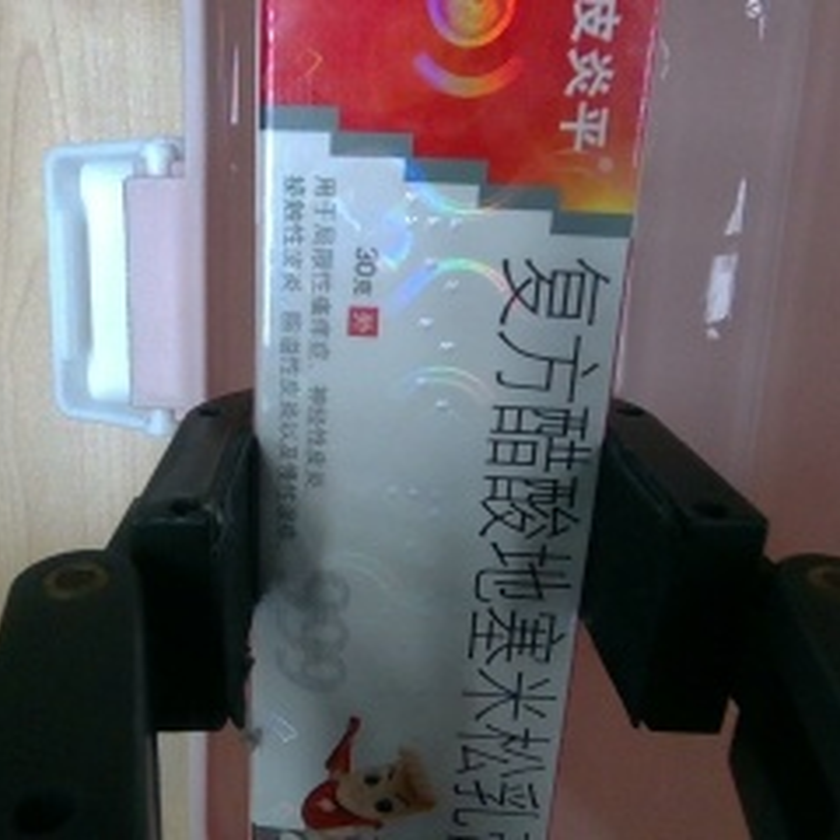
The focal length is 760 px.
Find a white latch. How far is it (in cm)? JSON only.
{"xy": [106, 288], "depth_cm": 12.5}
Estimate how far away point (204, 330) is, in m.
0.112
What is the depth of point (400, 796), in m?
0.089
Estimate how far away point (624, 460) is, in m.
0.077
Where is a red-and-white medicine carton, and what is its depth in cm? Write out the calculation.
Pixel: (435, 351)
Endpoints: (256, 415), (602, 422)
Span in pixels = √((602 − 256)² + (422 − 415)²) = 346 px
Real span ≈ 3.4 cm
Depth = focal length × real span ÷ span in pixels = 760 × 3.4 ÷ 346 = 7.5 cm
